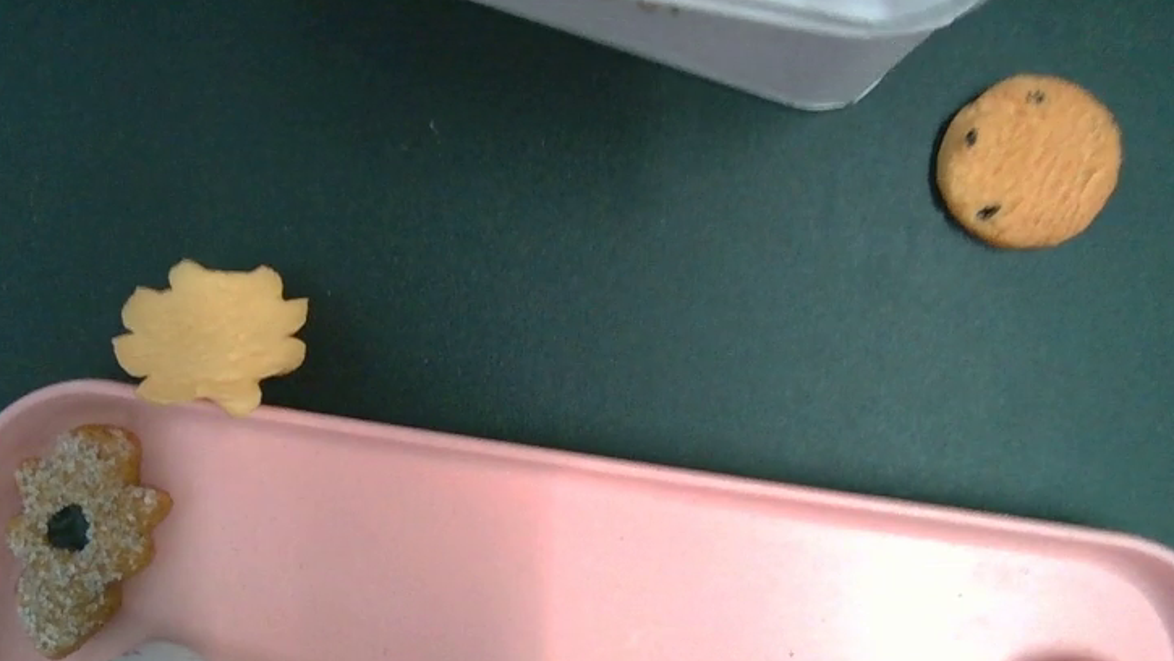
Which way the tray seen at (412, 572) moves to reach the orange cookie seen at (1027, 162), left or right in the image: right.
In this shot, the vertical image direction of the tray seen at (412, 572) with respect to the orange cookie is down.
